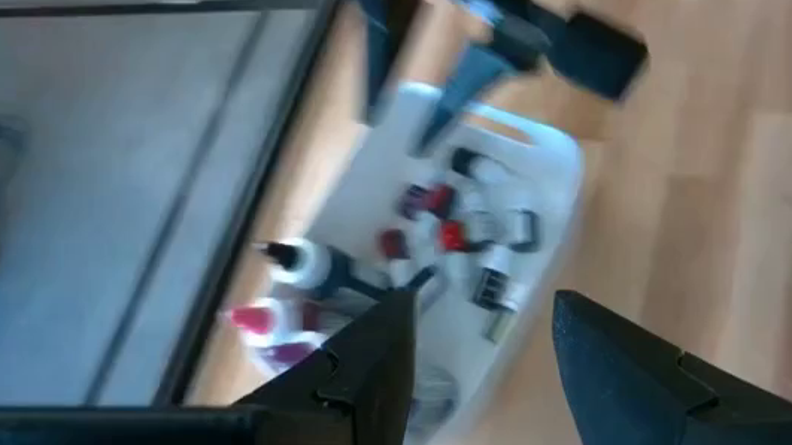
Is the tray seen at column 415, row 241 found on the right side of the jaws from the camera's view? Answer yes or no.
no
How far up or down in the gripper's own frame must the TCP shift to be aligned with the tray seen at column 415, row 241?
74 mm down
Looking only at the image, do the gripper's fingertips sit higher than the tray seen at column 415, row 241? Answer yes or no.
no
